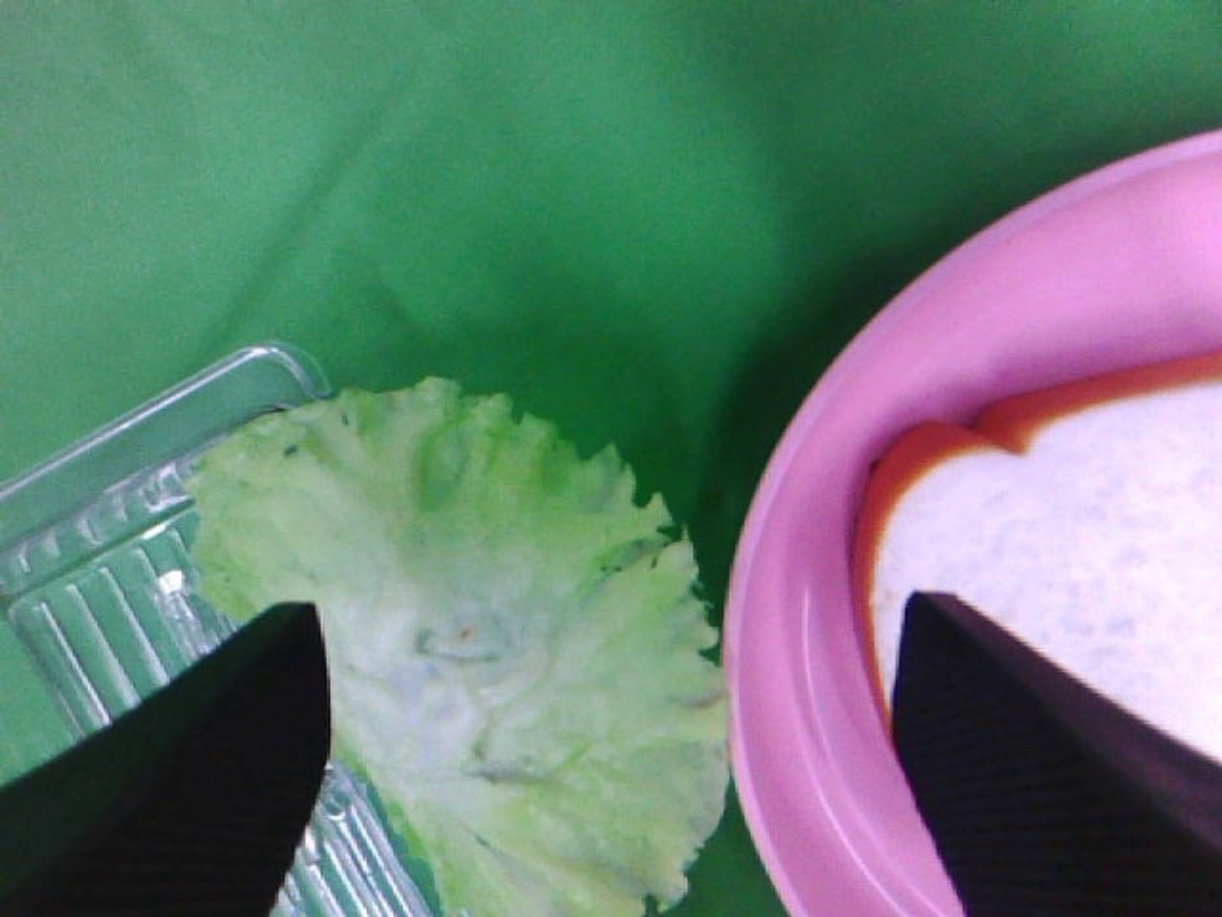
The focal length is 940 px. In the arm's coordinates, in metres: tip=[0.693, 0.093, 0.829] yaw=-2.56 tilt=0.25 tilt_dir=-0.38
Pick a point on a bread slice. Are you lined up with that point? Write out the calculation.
Bread slice: pixel (1066, 514)
Spot straight below the gripper: (642, 548)
Error right in the picture ≈ 0.077 m
Error up in the picture ≈ 0.007 m
Picture right, in the arm's axes = (cos(yaw), sin(yaw)) = (cos(-2.56), sin(-2.56)) = (-0.836, -0.549)
Picture up, in the arm's axes = (-sin(yaw), cos(yaw)) = (0.549, -0.836)
Move = error right × picture right + error up × picture up = 0.077 × (-0.836, -0.549) + 0.007 × (0.549, -0.836) = (-0.061, -0.048) m
New position = tip + move = (0.693, 0.093) + (-0.061, -0.048) = (0.632, 0.045) m
Length of the move = √((-0.061)² + (-0.048)²) = 0.078 m
Lined up (within 0.02 m)? 0.078 ≥ 0.02, so no
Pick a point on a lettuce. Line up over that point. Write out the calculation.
Lettuce: pixel (527, 705)
Spot straight below the gripper: (642, 548)
Error right in the picture ≈ -0.020 m
Error up in the picture ≈ -0.028 m
Picture right, in the arm's axes = (cos(yaw), sin(yaw)) = (cos(-2.56), sin(-2.56)) = (-0.836, -0.549)
Picture up, in the arm's axes = (-sin(yaw), cos(yaw)) = (0.549, -0.836)
Move = error right × picture right + error up × picture up = -0.020 × (-0.836, -0.549) + (-0.028) × (0.549, -0.836) = (0.001, 0.034) m
New position = tip + move = (0.693, 0.093) + (0.001, 0.034) = (0.694, 0.127) m
Length of the move = √(0.001² + 0.034²) = 0.034 m
Lined up to begin with (within 0.02 m)? 0.034 ≥ 0.02, so no
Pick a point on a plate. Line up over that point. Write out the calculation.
Plate: pixel (1096, 277)
Spot straight below the gripper: (642, 548)
Error right in the picture ≈ 0.083 m
Error up in the picture ≈ 0.050 m
Picture right, in the arm's axes = (cos(yaw), sin(yaw)) = (cos(-2.56), sin(-2.56)) = (-0.836, -0.549)
Picture up, in the arm's axes = (-sin(yaw), cos(yaw)) = (0.549, -0.836)
Move = error right × picture right + error up × picture up = 0.083 × (-0.836, -0.549) + 0.050 × (0.549, -0.836) = (-0.042, -0.087) m
New position = tip + move = (0.693, 0.093) + (-0.042, -0.087) = (0.651, 0.006) m
Length of the move = √((-0.042)² + (-0.087)²) = 0.097 m
Lined up to begin with (within 0.02 m)? 0.097 ≥ 0.02, so no
